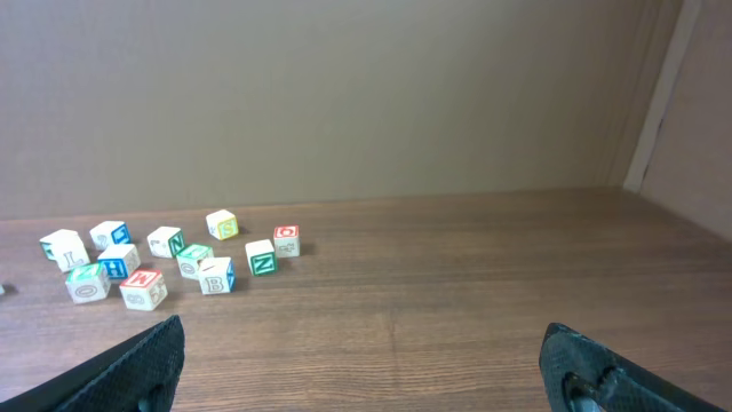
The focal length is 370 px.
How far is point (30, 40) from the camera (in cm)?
49.7
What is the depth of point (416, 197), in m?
0.641
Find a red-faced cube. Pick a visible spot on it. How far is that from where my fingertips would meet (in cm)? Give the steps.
Where the fingertips would meet: pixel (361, 341), depth ≈ 9.5 cm
Red-faced cube: pixel (143, 290), depth ≈ 38.1 cm
Ahead = object depth − fingertip depth = 38.1 − 9.5 = 28.6 cm
Right of the fingertips ≈ -22.6 cm
Down from the fingertips ≈ 5.3 cm
Straight-line distance = √(ahead² + right² + down²) = √(28.6² + (-22.6)² + 5.3²) = 36.8 cm
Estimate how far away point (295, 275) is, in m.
0.444
